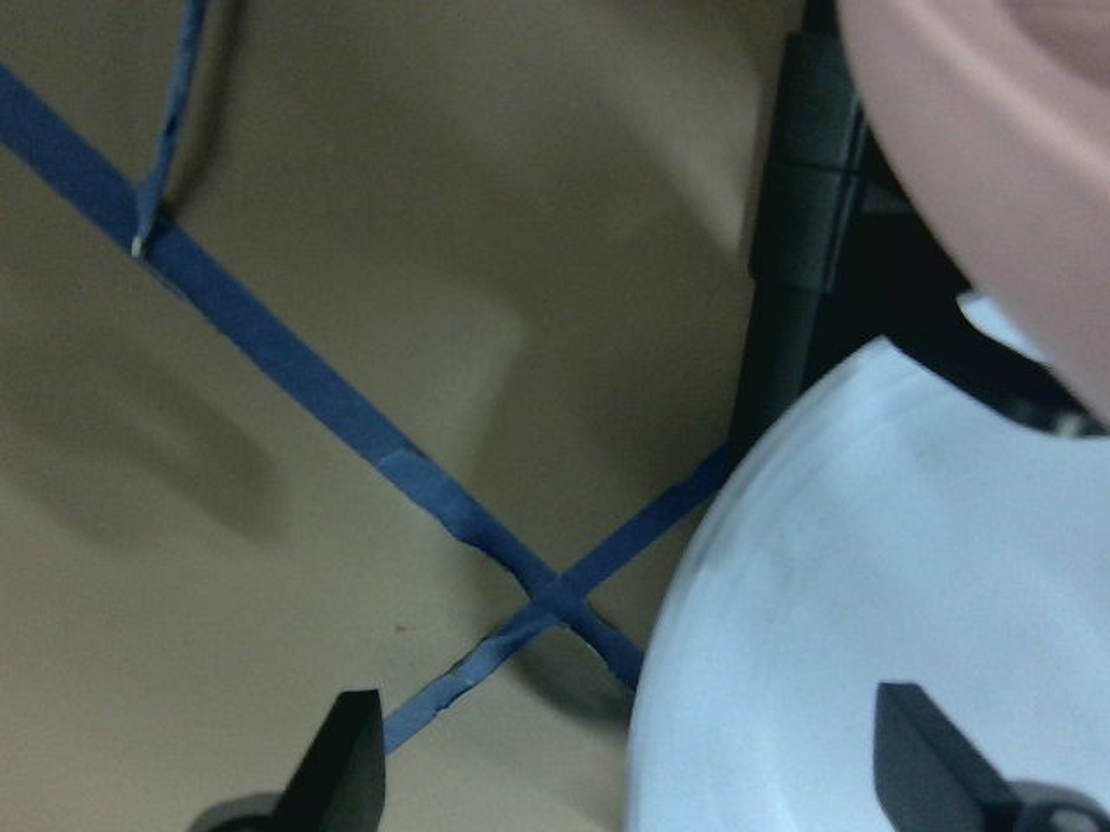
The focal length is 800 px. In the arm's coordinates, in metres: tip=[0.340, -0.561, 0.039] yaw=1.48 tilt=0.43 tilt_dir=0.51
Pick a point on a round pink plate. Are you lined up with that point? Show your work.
Round pink plate: pixel (989, 123)
Where the gripper would land: (570, 587)
Offset right in the image ~ 0.016 m
Offset up in the image ~ 0.115 m
Image right, in the arm's axes = (cos(yaw), sin(yaw)) = (cos(1.48), sin(1.48)) = (0.091, 0.996)
Image up, in the arm's axes = (-sin(yaw), cos(yaw)) = (-0.996, 0.091)
Move = offset right * image right + offset up * image up = 0.016 * (0.091, 0.996) + 0.115 * (-0.996, 0.091) = (-0.113, 0.026) m
New position = tip + move = (0.340, -0.561) + (-0.113, 0.026) = (0.227, -0.535) m
Distance to move = sqrt((-0.113)**2 + 0.026**2) = 0.116 m
Lined up (within 0.02 m)? 0.116 >= 0.02, so no
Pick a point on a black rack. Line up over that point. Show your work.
Black rack: pixel (798, 259)
Where the gripper would land: (570, 587)
Offset right in the image ~ 0.043 m
Offset up in the image ~ 0.081 m
Image right, in the arm's axes = (cos(yaw), sin(yaw)) = (cos(1.48), sin(1.48)) = (0.091, 0.996)
Image up, in the arm's axes = (-sin(yaw), cos(yaw)) = (-0.996, 0.091)
Move = offset right * image right + offset up * image up = 0.043 * (0.091, 0.996) + 0.081 * (-0.996, 0.091) = (-0.077, 0.050) m
New position = tip + move = (0.340, -0.561) + (-0.077, 0.050) = (0.263, -0.511) m
Distance to move = sqrt((-0.077)**2 + 0.050**2) = 0.092 m
Lined up to begin with (within 0.02 m)? 0.092 >= 0.02, so no
